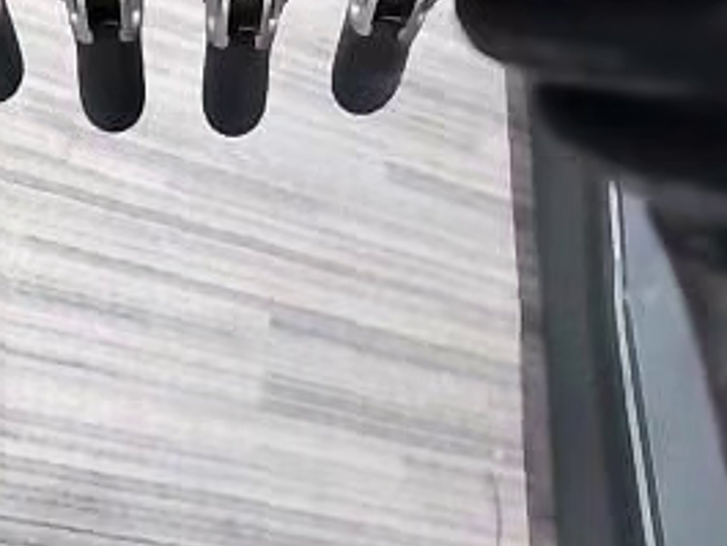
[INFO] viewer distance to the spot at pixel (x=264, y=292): 0.68 meters
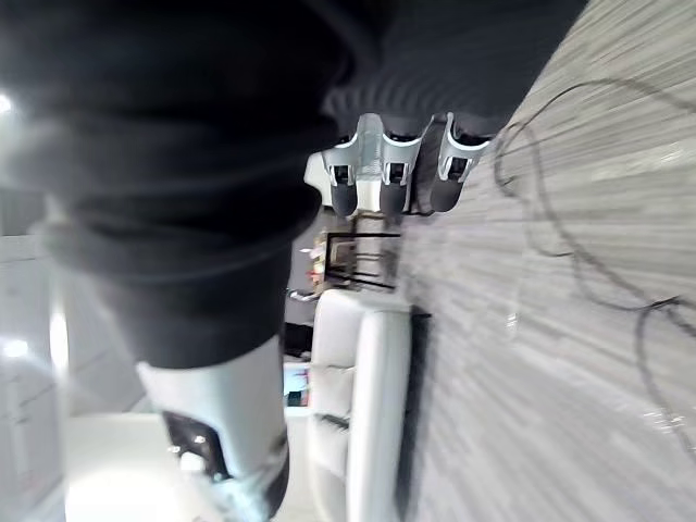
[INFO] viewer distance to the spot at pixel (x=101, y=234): 0.06 meters
